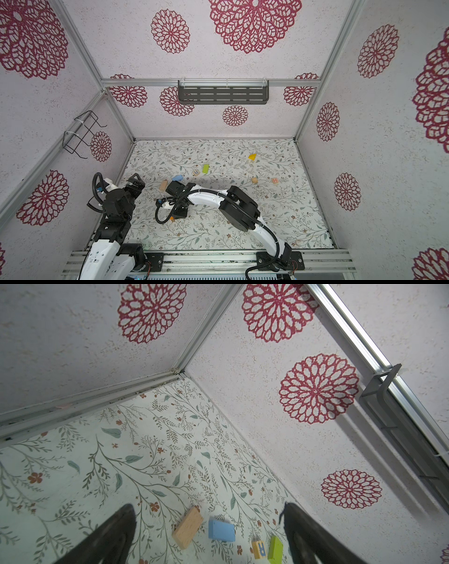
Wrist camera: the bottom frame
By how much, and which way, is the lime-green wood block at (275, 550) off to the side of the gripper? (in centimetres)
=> right: 16
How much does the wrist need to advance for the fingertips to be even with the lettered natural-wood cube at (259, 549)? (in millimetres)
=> 136
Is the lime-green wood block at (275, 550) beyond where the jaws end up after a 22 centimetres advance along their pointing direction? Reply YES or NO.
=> NO
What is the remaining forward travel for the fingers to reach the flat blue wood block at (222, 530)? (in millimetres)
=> 133
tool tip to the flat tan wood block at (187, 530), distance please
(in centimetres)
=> 23
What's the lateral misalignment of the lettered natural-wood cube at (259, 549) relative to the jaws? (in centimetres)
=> right: 11
